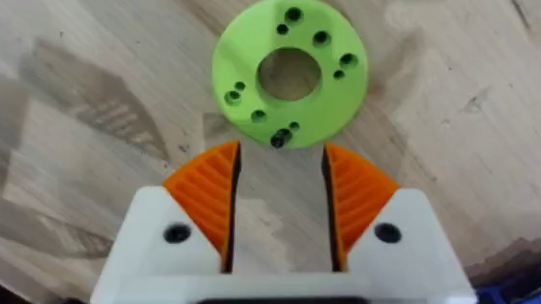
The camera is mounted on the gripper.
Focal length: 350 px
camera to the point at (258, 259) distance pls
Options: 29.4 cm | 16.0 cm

29.4 cm

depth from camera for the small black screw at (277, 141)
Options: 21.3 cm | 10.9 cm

21.3 cm

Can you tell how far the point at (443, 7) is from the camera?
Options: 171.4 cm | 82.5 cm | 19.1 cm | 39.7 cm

19.1 cm

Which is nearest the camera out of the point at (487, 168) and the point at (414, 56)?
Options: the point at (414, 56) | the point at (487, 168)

the point at (414, 56)

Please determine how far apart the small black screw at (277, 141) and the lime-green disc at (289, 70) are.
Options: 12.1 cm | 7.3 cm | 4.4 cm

4.4 cm

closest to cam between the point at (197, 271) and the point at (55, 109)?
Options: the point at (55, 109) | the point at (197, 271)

the point at (197, 271)

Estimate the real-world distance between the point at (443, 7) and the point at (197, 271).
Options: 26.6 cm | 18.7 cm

18.7 cm

